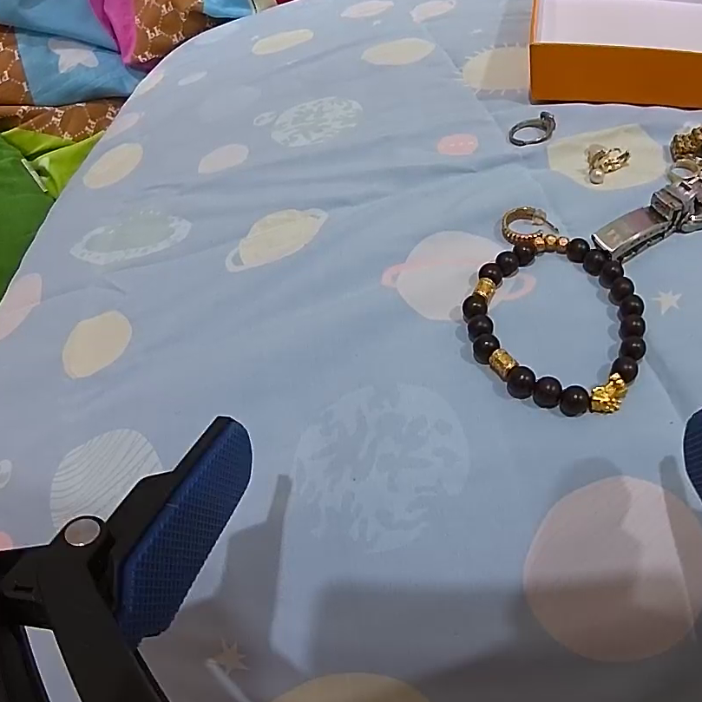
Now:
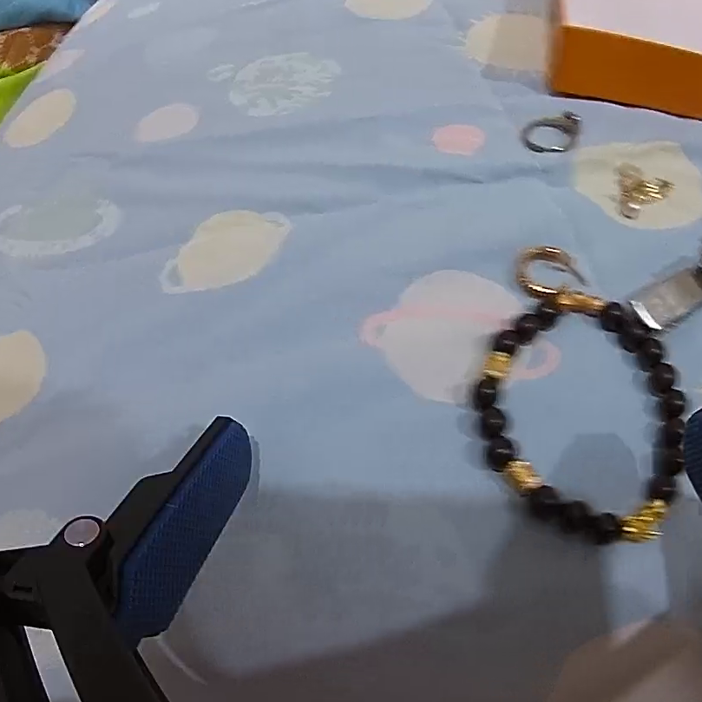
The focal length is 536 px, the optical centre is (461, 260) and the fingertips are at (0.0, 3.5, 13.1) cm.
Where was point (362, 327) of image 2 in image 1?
[382, 276]
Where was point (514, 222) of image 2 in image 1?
[500, 195]
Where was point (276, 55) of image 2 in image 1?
[308, 101]
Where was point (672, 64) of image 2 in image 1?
[631, 62]
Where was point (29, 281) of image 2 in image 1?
[114, 278]
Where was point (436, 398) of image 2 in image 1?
[438, 318]
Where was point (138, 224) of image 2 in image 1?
[204, 230]
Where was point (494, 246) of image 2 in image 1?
[484, 212]
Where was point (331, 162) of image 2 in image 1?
[357, 171]
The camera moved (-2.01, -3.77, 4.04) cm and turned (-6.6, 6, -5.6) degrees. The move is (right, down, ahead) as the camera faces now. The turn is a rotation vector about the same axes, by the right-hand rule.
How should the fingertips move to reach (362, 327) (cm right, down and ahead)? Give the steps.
In image 1: (382, 276)
Lens distortion: small
With the camera's turn undone = (382, 276) rotated by (6.6, -6, 5.6) degrees = (325, 203)
Parallax in y = 203 − 327 = -124 px
Pixels from centre = 203 − 260 = -57 px
Depth = (focal length × move down − pixels from centre × move ahead) ÷ parallax = (536 × (-3.77) − (-57) × 4.04) ÷ (-124) = (-2020.72 − (-230.28)) ÷ (-124) = -1790.44 ÷ (-124) = 14.4 cm
Right of the camera = (x − centre x) × depth ÷ focal length = (362 − 461) × 14.4 ÷ 536 = -2.7 cm
Down from the camera = (y − centre y) × depth ÷ focal length = (327 − 260) × 14.4 ÷ 536 = 1.8 cm
From the fingertips = (right, down, depth) − fingertips = (-2.7, 1.8, 14.4) − (0.0, 3.5, 13.1) = (-2.7, -1.7, 1.3) cm
Is that point where the fingertips would close? no
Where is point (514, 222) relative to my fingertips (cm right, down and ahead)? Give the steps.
In image 1: (500, 195)
Lens distortion: small
With the camera's turn undone = (500, 195) rotated by (6.6, -6, 5.6) degrees = (453, 133)
Parallax in y = 133 − 222 = -89 px
Pixels from centre = 133 − 260 = -127 px
Depth = (focal length × move down − pixels from centre × move ahead) ÷ parallax = (536 × (-3.77) − (-127) × 4.04) ÷ (-89) = (-2020.72 − (-513.08)) ÷ (-89) = -1507.64 ÷ (-89) = 16.9 cm
Right of the camera = (x − centre x) × depth ÷ focal length = (514 − 461) × 16.9 ÷ 536 = 1.7 cm
Down from the camera = (y − centre y) × depth ÷ focal length = (222 − 260) × 16.9 ÷ 536 = -1.2 cm
From the fingertips = (right, down, depth) − fingertips = (1.7, -1.2, 16.9) − (0.0, 3.5, 13.1) = (1.7, -4.7, 3.8) cm
Is that point where the fingertips would close? no
